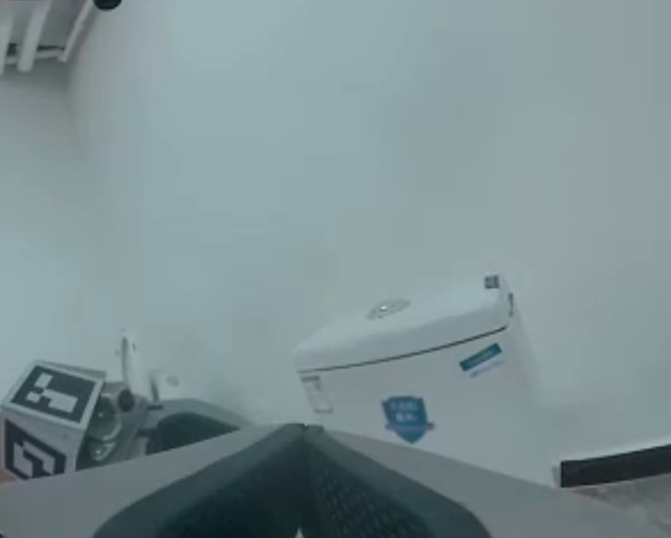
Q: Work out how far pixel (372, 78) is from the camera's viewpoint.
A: 623 mm.
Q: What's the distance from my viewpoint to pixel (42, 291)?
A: 1082 mm.
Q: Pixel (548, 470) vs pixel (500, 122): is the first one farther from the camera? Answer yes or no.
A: No.
